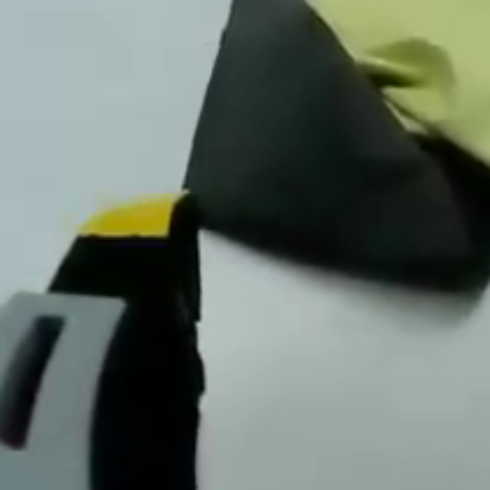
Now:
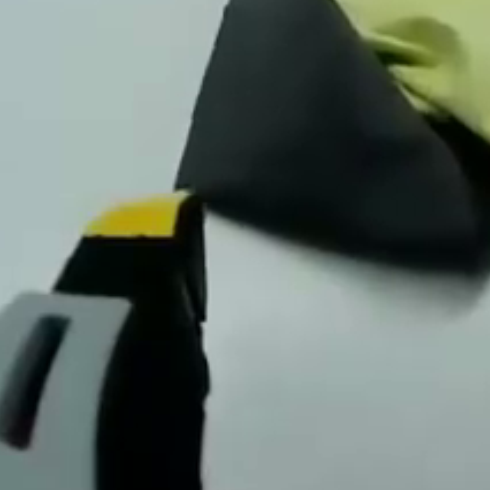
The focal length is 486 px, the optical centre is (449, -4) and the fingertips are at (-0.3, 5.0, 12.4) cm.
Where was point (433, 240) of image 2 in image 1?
[426, 258]
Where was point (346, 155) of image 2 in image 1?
[338, 177]
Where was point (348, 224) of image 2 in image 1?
[342, 243]
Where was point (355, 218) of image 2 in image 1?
[349, 237]
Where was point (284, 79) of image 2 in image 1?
[278, 104]
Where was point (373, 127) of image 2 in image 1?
[365, 149]
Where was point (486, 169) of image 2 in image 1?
[477, 187]
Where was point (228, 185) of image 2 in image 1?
[224, 207]
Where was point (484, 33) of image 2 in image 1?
[476, 53]
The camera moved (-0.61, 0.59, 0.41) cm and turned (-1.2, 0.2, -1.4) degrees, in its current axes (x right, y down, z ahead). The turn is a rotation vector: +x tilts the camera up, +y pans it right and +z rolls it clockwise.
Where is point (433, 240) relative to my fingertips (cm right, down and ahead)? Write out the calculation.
Match in image 1: (426, 258)
Lens distortion: too large to triangulate
Estimated depth ≈ 15.6 cm
Right of the camera ≈ -0.6 cm
Down from the camera ≈ 8.6 cm
From the fingertips = (right, down, depth) - fingertips = (-0.6, 8.6, 15.6) - (-0.3, 5.0, 12.4) = (-0.3, 3.6, 3.2) cm
Between the fingers? no
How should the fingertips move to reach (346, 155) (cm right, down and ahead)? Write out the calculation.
Match in image 1: (338, 177)
Lens distortion: too large to triangulate
Estimated depth ≈ 17.2 cm
Right of the camera ≈ -3.9 cm
Down from the camera ≈ 5.9 cm
From the fingertips = (right, down, depth) - fingertips = (-3.9, 5.9, 17.2) - (-0.3, 5.0, 12.4) = (-3.6, 0.9, 4.8) cm
Between the fingers? no
